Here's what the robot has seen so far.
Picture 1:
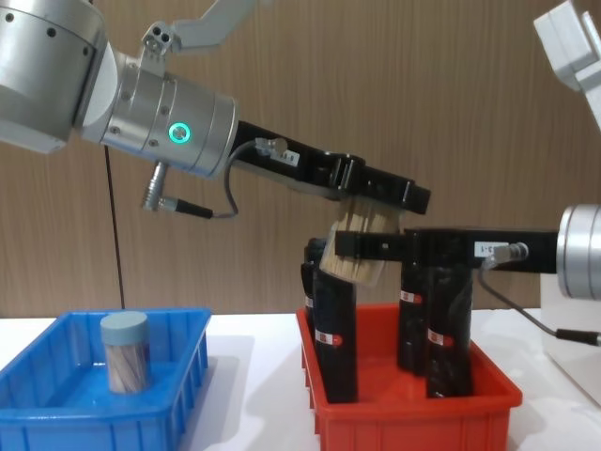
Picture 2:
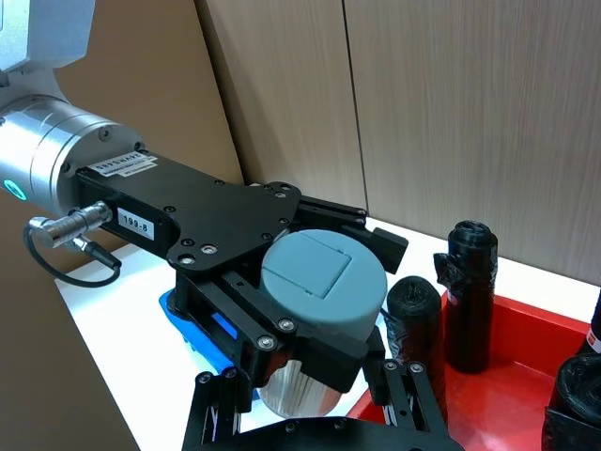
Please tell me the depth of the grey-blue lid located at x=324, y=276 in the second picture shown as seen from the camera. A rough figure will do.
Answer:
14 cm
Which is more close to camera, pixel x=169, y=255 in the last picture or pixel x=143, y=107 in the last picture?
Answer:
pixel x=169, y=255 in the last picture
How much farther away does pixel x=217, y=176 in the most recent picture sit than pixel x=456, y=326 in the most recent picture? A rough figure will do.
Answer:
56 cm
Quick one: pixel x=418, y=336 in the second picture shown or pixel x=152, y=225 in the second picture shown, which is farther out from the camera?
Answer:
pixel x=418, y=336 in the second picture shown
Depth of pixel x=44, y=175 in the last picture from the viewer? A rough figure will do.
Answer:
17 cm
